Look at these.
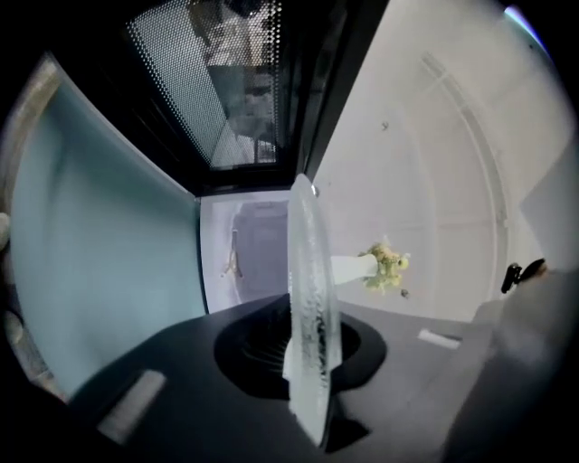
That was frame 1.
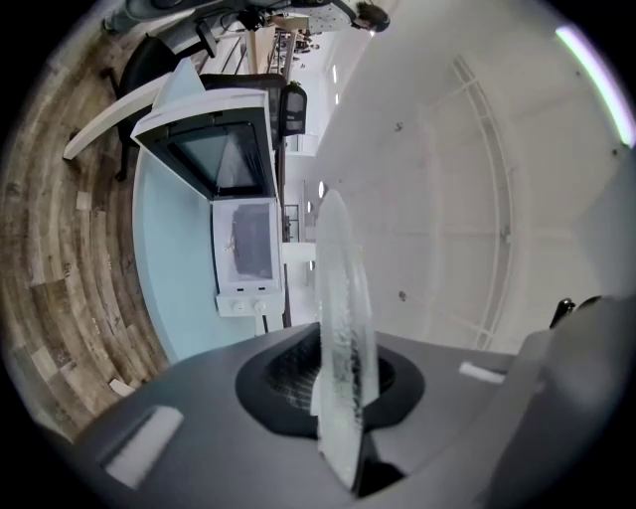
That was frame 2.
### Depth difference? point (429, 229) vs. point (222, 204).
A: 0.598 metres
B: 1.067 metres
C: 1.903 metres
C: 1.903 metres

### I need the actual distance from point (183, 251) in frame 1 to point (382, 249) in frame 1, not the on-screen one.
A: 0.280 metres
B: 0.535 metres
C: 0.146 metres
B: 0.535 metres

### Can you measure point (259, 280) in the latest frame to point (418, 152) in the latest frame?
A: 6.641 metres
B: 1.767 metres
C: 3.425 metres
C: 3.425 metres

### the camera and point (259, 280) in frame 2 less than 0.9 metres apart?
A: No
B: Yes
B: Yes

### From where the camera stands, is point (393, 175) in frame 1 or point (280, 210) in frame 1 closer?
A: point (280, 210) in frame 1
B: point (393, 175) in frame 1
A: point (280, 210) in frame 1

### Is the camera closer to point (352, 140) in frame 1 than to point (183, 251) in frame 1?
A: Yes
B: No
B: No

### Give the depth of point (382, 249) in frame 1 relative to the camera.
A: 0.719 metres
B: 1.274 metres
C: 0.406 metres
C: 0.406 metres

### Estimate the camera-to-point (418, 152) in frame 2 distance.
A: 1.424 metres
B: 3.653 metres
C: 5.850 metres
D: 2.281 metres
D: 2.281 metres

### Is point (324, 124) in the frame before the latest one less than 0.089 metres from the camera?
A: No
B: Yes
A: No

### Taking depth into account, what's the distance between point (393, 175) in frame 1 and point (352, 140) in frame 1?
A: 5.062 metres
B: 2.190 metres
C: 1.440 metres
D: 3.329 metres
C: 1.440 metres

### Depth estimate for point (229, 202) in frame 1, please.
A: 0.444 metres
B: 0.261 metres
B: 0.261 metres

